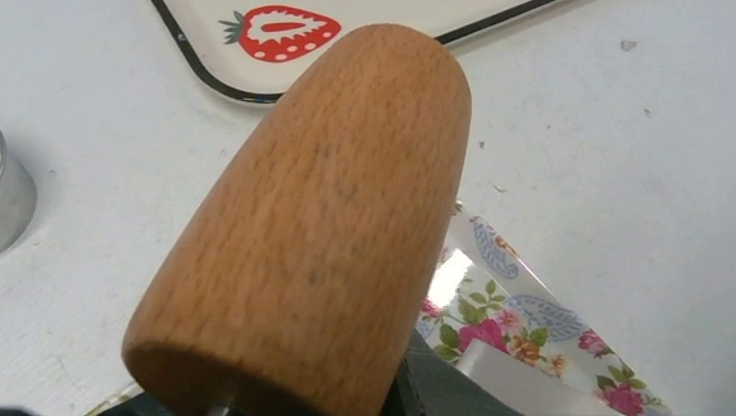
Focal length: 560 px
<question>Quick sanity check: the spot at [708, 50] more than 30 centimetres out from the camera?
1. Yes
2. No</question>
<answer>1</answer>
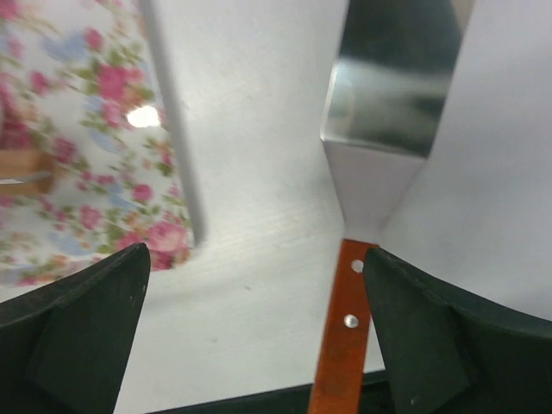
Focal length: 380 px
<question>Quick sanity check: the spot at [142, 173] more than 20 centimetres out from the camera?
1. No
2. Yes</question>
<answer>2</answer>
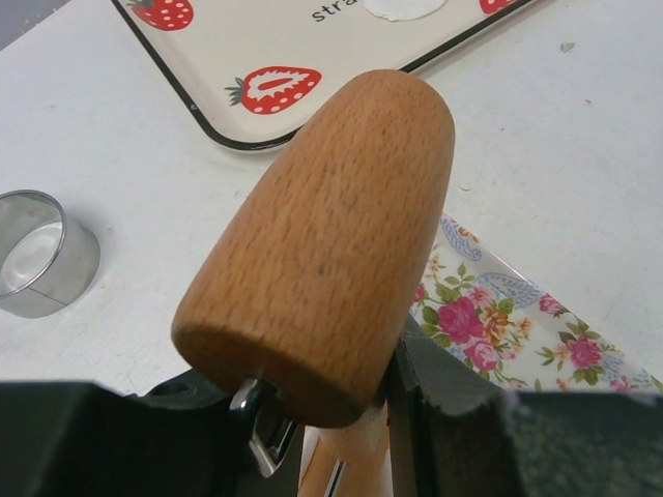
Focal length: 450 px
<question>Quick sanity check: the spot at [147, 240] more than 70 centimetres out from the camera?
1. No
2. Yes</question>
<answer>1</answer>
